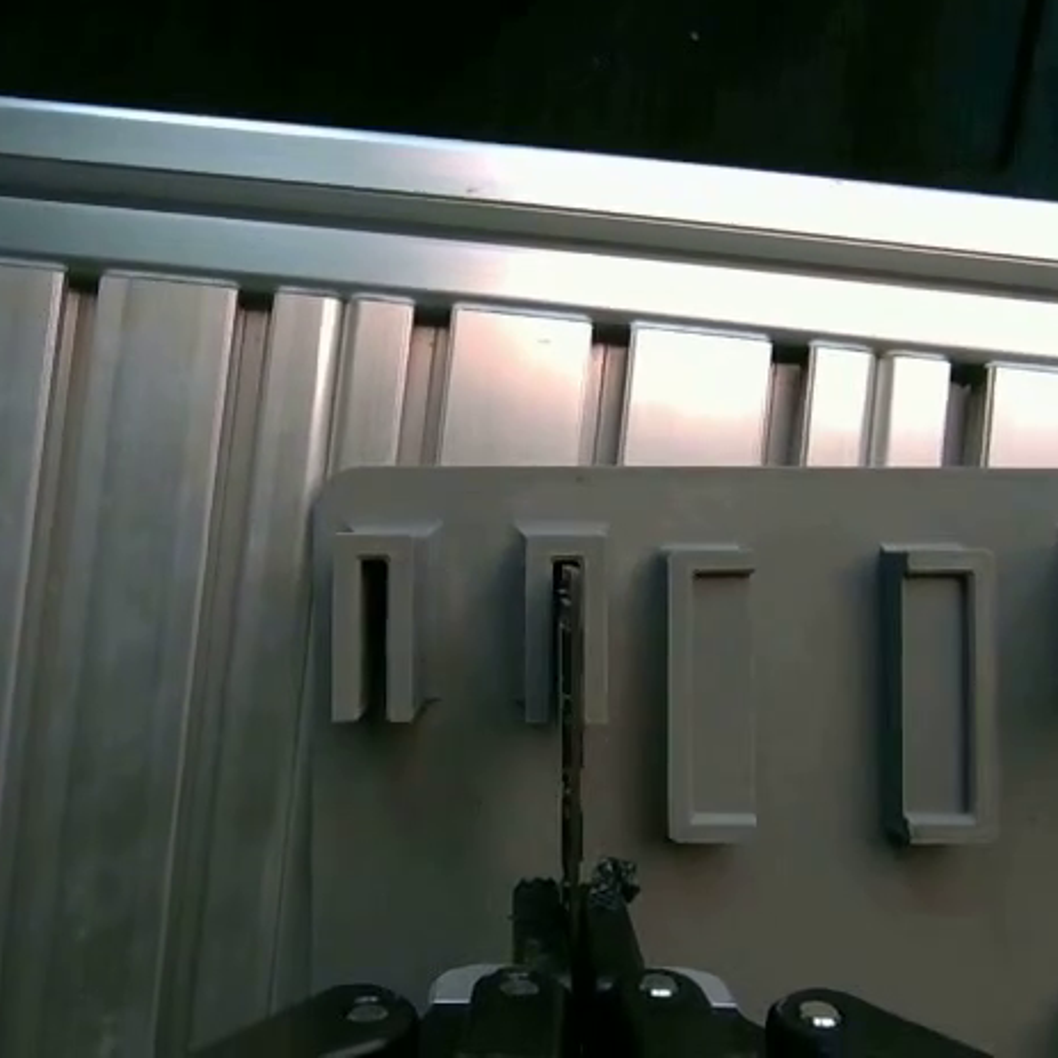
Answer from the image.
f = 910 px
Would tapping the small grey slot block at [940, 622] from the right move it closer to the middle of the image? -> yes
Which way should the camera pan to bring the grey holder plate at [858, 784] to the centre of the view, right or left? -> right
